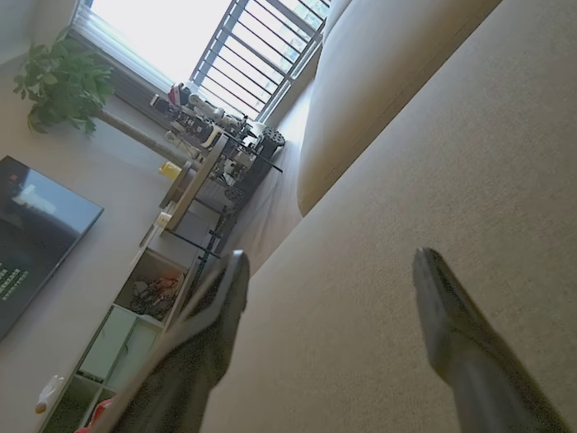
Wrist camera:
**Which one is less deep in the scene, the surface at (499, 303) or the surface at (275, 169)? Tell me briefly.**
The surface at (499, 303) is closest.

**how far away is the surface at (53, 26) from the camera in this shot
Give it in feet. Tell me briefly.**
Depth: 12.5 feet.

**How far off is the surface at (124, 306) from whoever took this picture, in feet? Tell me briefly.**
It's 9.0 feet away.

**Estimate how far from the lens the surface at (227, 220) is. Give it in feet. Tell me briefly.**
Roughly 10.9 feet from the viewpoint.

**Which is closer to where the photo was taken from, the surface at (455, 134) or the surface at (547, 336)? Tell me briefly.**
The surface at (547, 336), it seems.

